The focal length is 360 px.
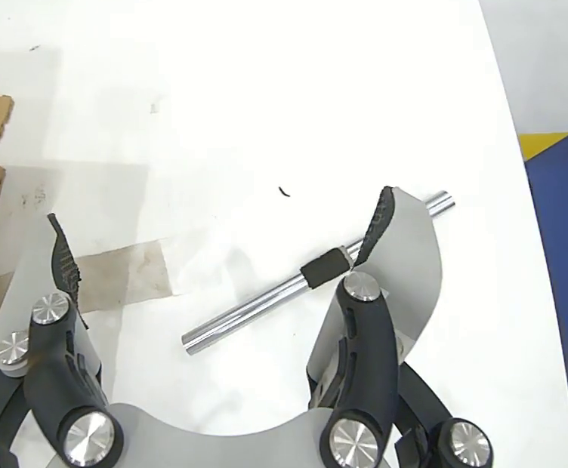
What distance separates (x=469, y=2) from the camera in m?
0.319

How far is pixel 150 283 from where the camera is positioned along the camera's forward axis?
0.927 ft

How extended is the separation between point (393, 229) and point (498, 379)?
23.8 cm

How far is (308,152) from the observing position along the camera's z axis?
29.9 cm

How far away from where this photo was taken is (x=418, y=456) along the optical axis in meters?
0.079

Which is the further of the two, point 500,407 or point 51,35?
point 51,35

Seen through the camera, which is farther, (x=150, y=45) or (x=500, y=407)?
(x=150, y=45)

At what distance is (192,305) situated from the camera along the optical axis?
280 millimetres

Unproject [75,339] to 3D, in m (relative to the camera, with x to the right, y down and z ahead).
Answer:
(-0.047, 0.024, 0.078)

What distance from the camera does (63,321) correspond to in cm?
7.9

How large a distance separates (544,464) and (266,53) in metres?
0.376

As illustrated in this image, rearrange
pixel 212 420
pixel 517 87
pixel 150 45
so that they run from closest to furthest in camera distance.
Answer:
pixel 212 420 → pixel 150 45 → pixel 517 87

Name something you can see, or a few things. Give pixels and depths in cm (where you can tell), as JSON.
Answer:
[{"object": "shiny steel rod", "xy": [241, 309], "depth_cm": 27.7}, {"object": "black band", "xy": [323, 266]}]

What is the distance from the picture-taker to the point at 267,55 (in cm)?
31.3

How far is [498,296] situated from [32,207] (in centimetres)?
38.2

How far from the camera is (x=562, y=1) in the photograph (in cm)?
108.9

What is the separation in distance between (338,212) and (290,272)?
60 mm

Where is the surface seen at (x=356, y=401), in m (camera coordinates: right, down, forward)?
(0.012, 0.030, 0.069)
